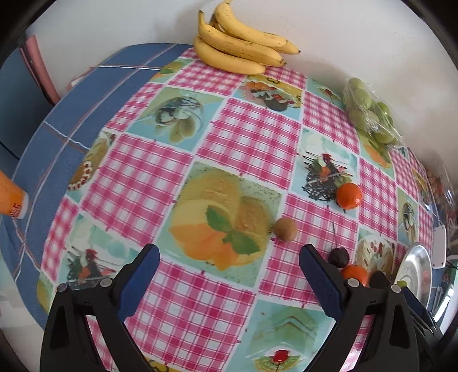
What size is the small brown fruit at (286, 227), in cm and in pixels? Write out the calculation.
True size ≈ 2.6 cm
Endpoints: (278, 238), (294, 219)
Apparent size = sqrt((294 - 278)^2 + (238 - 219)^2) = 25 px
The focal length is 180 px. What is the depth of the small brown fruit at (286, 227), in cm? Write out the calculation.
Depth = focal length * true size / apparent size = 180 * 2.6 / 25 = 18.7 cm
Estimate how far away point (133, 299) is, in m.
0.068
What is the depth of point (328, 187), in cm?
21.9
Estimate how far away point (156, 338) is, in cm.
13.5
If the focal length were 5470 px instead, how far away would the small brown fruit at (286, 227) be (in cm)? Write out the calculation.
Depth = focal length * true size / apparent size = 5470 * 2.6 / 25 = 568.9 cm
